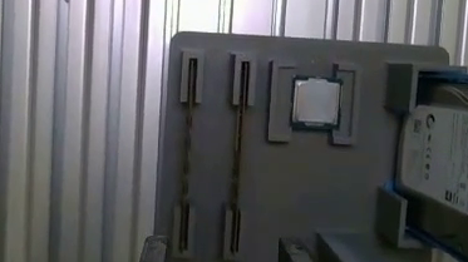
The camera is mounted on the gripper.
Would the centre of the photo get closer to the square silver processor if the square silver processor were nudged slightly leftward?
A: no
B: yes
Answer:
B
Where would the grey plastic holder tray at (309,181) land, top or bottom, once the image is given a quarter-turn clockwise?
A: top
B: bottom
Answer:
B
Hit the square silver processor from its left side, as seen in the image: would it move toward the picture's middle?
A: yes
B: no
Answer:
B
